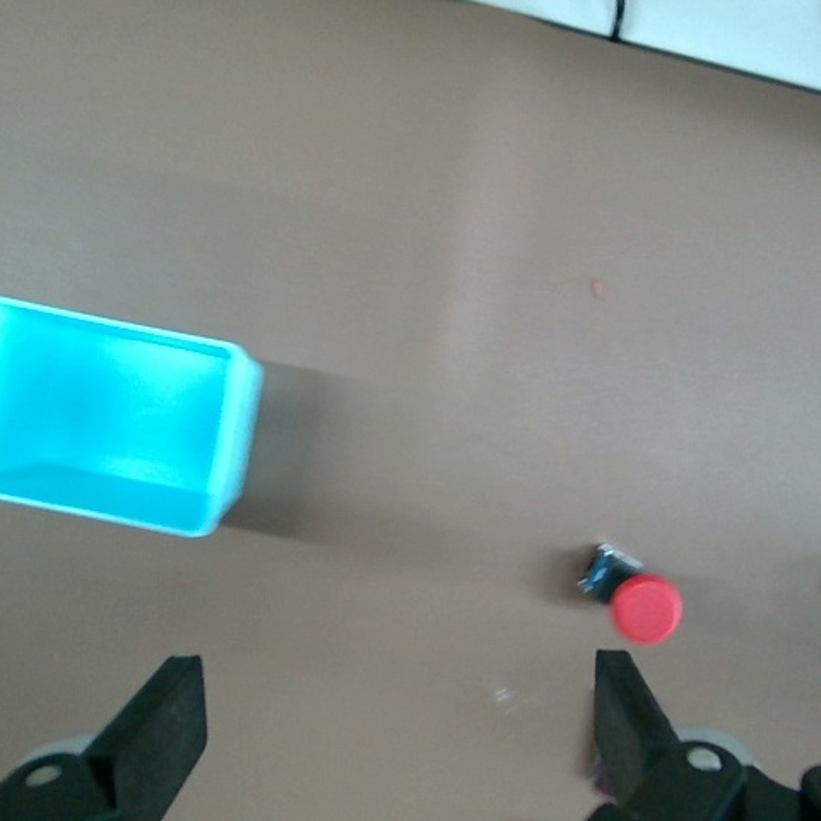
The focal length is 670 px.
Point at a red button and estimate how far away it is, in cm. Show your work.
Pixel: (647, 602)
Edges: (611, 609), (681, 609)
Span in pixels = 681 − 611 = 70 px
Real span ≈ 3.9 cm
Distance from the camera = focal length × real span / span in pixels = 670 × 3.9 / 70 = 37.3 cm
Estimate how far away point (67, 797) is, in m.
0.097
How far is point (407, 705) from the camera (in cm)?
43.8
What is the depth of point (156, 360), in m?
0.423
